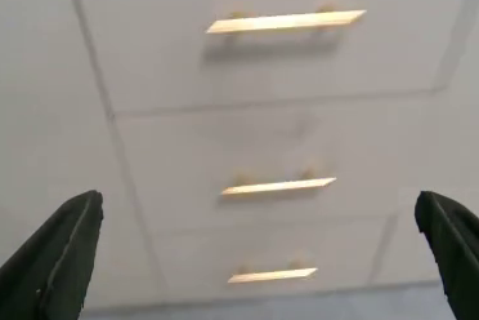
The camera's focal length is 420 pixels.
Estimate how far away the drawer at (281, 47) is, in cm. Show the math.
Real size ≈ 40.5 cm
Endpoints: (97, 47), (446, 47)
Size in pixels = 446 - 97 = 349 px
Depth = focal length · real size / size in pixels = 420 · 40.5 / 349 = 48.7 cm
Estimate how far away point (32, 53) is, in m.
0.457
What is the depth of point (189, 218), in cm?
68.5
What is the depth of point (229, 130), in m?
0.559
